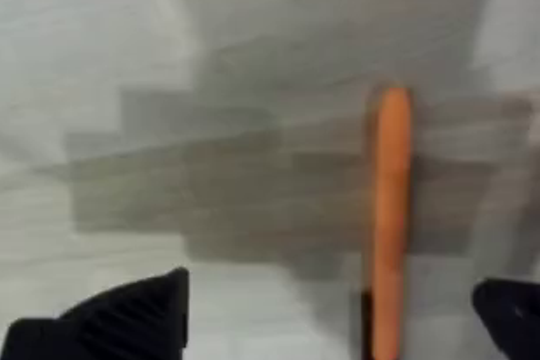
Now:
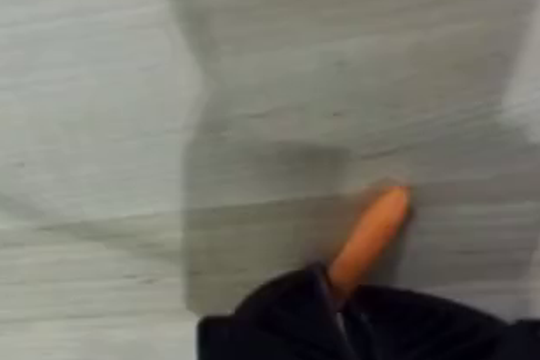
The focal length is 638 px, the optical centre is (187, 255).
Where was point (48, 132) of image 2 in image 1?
[38, 75]
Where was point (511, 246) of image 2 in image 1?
[469, 168]
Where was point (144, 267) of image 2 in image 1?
[132, 204]
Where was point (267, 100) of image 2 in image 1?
[234, 35]
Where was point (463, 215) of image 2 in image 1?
[423, 138]
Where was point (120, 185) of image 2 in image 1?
[106, 123]
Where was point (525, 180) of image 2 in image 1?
[476, 101]
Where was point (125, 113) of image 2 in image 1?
[107, 53]
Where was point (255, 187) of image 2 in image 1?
[229, 119]
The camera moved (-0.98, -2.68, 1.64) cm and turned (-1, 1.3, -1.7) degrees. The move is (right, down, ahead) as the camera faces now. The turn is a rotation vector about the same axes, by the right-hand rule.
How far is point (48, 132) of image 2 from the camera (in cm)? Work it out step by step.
Match in image 1: (38, 75)
Lens distortion: small
Without the rotation = (38, 75) rotated by (1, -1.3, 1.7) degrees = (27, 57)
Parallax in y = 57 − 132 = -75 px
Pixels from centre = 57 − 255 = -198 px
Depth = (focal length × move down − pixels from centre × move ahead) ÷ parallax = (638 × (-2.68) − (-198) × 1.64) ÷ (-75) = (-1709.84 − (-324.72)) ÷ (-75) = -1385.12 ÷ (-75) = 18.5 cm
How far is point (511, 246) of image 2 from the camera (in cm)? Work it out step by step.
Match in image 1: (469, 168)
Lens distortion: small
Without the rotation = (469, 168) rotated by (1, -1.3, 1.7) degrees = (455, 166)
Parallax in y = 166 − 246 = -80 px
Pixels from centre = 166 − 255 = -89 px
Depth = (focal length × move down − pixels from centre × move ahead) ÷ parallax = (638 × (-2.68) − (-89) × 1.64) ÷ (-80) = (-1709.84 − (-145.96)) ÷ (-80) = -1563.88 ÷ (-80) = 19.5 cm
